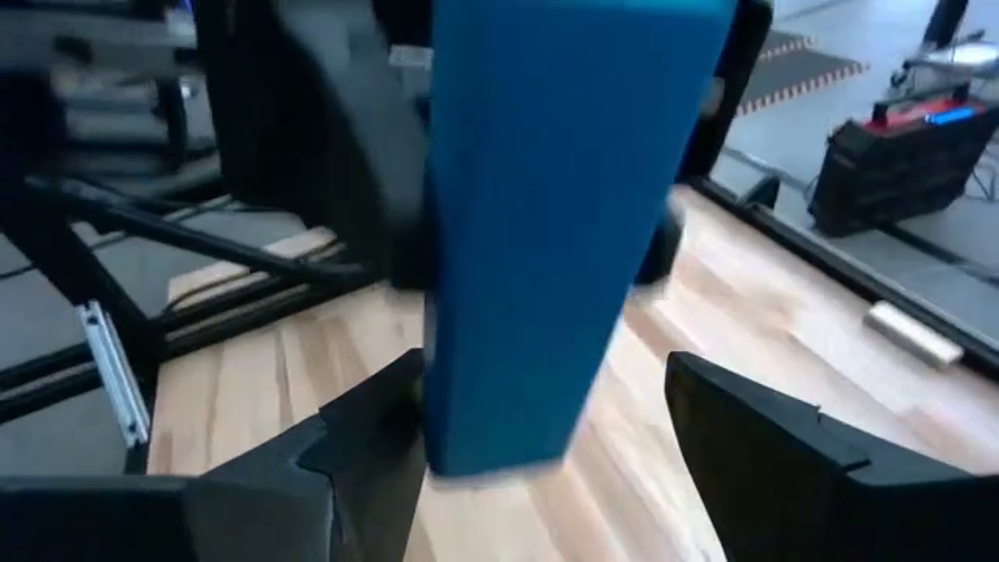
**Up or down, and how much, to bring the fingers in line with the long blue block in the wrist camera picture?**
up by 4.6 cm

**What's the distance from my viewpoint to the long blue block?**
5.7 cm

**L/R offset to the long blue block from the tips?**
left by 0.6 cm

